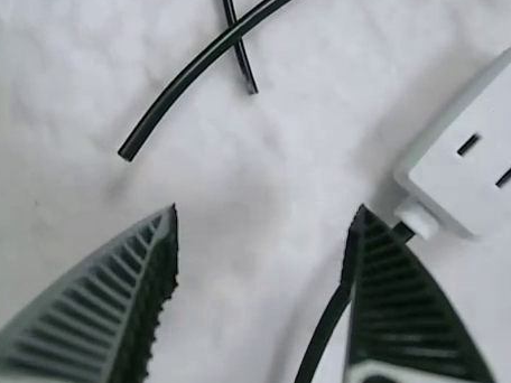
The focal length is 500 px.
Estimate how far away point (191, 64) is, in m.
0.159
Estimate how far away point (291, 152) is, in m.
0.157
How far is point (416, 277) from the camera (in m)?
0.099
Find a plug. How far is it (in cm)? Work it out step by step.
Position in the image: (488, 160)
Edges: (479, 75), (479, 234)
Span in pixels = 234 - 75 = 159 px
Physical span ≈ 4.5 cm
Distance from the camera = focal length · physical span / span in pixels = 500 · 4.5 / 159 = 14.2 cm
